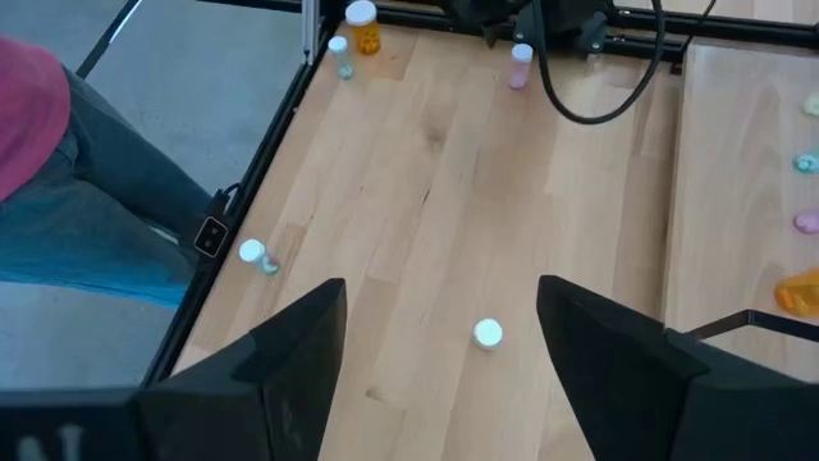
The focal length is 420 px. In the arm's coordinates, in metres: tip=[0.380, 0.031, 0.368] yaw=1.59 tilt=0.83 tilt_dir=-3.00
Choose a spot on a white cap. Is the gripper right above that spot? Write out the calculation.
White cap: pixel (488, 333)
Going straight down, the gripper lands at: (461, 399)
Error right in the image ≈ 0.029 m
Error up in the image ≈ 0.054 m
Image right, in the arm's axes = (cos(yaw), sin(yaw)) = (cos(1.59), sin(1.59)) = (-0.019, 1.000)
Image up, in the arm's axes = (-sin(yaw), cos(yaw)) = (-1.000, -0.019)
Move = error right × image right + error up × image up = 0.029 × (-0.019, 1.000) + 0.054 × (-1.000, -0.019) = (-0.055, 0.028) m
Goal = tip + move = (0.380, 0.031) + (-0.055, 0.028) = (0.325, 0.059) m
Distance to move = √((-0.055)² + 0.028²) = 0.062 m
Lined up (within 0.02 m)? 0.062 ≥ 0.02, so no
